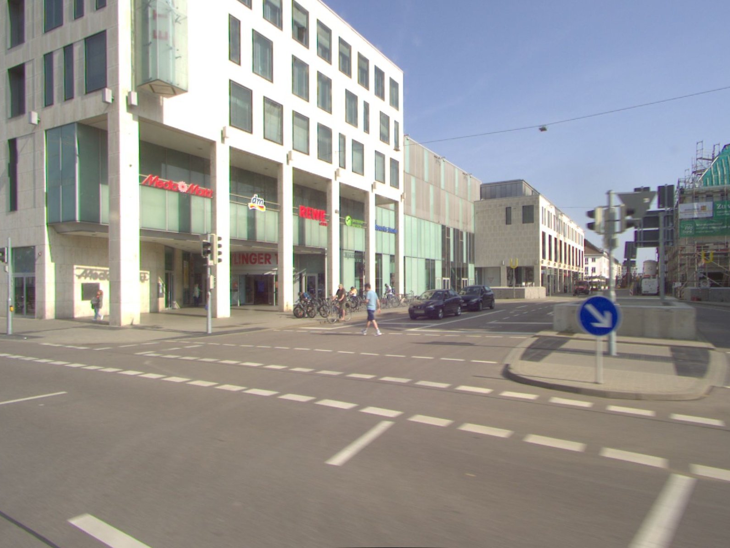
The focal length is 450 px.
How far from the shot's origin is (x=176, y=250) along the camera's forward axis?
107 ft

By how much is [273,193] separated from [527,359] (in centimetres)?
2646

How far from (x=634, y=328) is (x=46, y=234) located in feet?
85.8

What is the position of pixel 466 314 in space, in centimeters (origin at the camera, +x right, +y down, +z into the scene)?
(580, 223, 2514)

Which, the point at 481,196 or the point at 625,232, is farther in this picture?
the point at 481,196

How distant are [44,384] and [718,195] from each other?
66404 millimetres

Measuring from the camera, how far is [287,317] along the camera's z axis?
82.4ft

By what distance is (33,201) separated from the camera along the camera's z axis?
23985mm

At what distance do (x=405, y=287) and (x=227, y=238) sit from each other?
2759 centimetres

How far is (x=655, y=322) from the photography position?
12.2m

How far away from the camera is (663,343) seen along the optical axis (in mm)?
11439

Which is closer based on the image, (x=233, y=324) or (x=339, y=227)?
(x=233, y=324)

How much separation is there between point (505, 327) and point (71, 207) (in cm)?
2086

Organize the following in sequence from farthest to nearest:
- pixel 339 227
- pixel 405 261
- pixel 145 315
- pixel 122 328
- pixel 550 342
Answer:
pixel 405 261 > pixel 339 227 > pixel 145 315 > pixel 122 328 > pixel 550 342

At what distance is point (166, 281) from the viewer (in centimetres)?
3028

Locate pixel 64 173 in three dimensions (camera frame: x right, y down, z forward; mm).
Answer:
(-14655, -4702, 22800)

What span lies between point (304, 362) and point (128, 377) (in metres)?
3.26

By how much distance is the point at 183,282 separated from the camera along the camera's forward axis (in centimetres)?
3435

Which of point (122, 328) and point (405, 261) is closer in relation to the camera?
point (122, 328)

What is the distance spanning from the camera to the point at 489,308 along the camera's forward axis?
2897 centimetres

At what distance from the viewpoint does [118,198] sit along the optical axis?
2056 cm

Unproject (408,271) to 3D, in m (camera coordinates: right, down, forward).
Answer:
(4.98, -0.22, 50.35)

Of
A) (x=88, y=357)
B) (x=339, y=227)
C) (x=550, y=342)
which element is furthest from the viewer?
(x=339, y=227)
